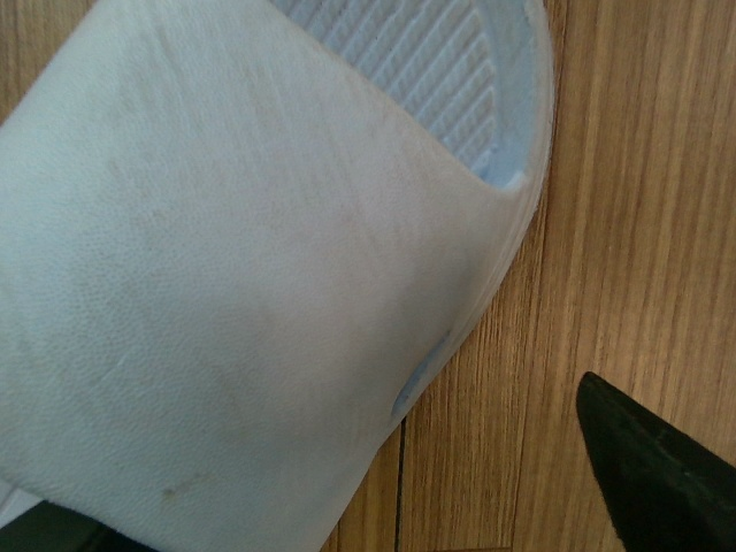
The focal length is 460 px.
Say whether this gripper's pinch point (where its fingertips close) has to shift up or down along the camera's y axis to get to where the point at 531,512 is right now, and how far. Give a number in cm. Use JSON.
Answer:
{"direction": "down", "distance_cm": 4.4}

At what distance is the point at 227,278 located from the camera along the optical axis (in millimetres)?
61

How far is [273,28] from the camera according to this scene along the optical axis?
2.55 inches

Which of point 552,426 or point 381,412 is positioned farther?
point 552,426

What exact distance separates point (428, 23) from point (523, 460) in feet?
0.37

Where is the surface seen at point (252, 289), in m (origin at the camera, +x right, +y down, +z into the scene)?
(-0.016, 0.001, 0.062)

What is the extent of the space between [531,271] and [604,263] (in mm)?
21

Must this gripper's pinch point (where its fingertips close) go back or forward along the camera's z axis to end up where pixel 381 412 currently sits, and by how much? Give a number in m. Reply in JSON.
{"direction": "back", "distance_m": 0.022}

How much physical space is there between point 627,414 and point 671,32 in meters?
0.10

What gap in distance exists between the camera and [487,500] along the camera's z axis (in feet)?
0.42

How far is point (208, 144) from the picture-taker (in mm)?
61

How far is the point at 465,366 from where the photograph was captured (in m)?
0.12

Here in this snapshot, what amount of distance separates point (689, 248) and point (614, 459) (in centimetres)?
7.4

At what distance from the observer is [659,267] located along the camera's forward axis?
0.12 meters

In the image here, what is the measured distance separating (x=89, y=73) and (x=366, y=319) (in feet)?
0.17

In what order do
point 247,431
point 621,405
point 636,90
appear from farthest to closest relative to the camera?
point 636,90
point 621,405
point 247,431

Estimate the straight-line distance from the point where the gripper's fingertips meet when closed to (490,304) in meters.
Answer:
0.04

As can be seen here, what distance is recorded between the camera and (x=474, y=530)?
0.13 m

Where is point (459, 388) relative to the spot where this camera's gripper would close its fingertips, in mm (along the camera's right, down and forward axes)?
(17, 6, 23)

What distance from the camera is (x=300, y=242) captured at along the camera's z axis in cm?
6.5

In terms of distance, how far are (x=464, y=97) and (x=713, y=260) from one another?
90 millimetres

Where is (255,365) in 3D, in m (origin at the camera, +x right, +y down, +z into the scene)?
(-0.015, 0.011, 0.062)

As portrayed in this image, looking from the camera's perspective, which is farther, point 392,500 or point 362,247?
point 392,500

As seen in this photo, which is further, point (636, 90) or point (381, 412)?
point (636, 90)

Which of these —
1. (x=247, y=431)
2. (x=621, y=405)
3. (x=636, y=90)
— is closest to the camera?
(x=247, y=431)

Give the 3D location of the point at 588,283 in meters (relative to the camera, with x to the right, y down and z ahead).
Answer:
(0.059, 0.001, 0.123)

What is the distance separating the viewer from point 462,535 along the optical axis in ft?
0.42
